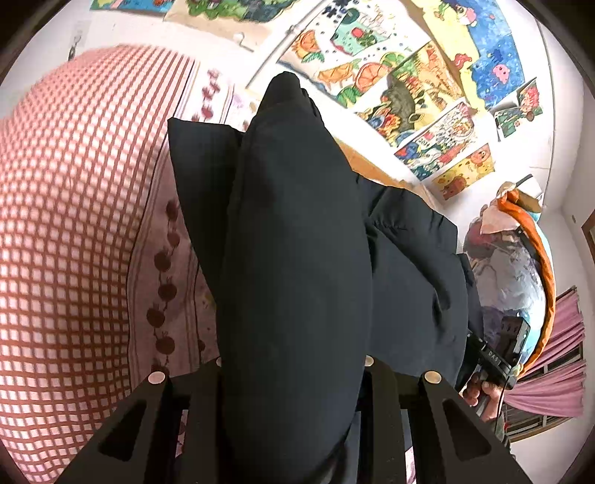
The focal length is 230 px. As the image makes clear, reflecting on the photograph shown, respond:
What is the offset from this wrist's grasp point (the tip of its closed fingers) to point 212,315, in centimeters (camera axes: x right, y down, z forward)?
(-6.7, 1.1, 5.0)

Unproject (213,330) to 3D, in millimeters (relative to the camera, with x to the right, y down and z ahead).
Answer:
(-66, 59, 176)

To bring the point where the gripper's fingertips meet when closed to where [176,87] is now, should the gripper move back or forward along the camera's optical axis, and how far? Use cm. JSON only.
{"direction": "forward", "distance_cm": 2.2}

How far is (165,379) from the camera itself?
65 mm

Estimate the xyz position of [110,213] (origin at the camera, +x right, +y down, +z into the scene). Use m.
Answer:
(-0.116, -0.029, 0.108)

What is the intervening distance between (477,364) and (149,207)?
0.504m

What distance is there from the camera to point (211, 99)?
193 millimetres

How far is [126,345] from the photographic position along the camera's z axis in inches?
4.55

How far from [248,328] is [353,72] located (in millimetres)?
658

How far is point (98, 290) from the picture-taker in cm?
10.0

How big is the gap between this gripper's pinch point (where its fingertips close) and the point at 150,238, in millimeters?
116

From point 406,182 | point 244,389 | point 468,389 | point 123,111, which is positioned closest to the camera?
point 244,389

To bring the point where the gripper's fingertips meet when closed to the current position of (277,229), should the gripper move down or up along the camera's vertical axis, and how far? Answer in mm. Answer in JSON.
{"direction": "up", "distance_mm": 44}

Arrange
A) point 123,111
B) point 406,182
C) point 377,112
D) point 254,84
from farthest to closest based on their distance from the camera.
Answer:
point 406,182, point 377,112, point 254,84, point 123,111

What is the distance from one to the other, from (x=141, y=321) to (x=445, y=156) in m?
1.085

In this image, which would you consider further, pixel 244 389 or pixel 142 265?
pixel 142 265

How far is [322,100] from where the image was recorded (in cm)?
52.0

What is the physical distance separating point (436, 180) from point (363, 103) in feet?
1.932

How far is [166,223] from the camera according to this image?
0.156 metres

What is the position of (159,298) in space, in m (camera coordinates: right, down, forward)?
(-0.100, 0.028, 0.148)

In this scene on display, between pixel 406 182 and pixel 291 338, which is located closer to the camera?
pixel 291 338

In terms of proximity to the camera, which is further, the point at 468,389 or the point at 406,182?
the point at 406,182

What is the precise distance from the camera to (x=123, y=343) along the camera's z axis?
0.113m

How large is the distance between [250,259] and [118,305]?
11.4 cm

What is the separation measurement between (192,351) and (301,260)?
139mm

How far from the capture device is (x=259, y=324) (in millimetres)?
64

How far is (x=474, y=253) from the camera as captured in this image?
0.636 meters
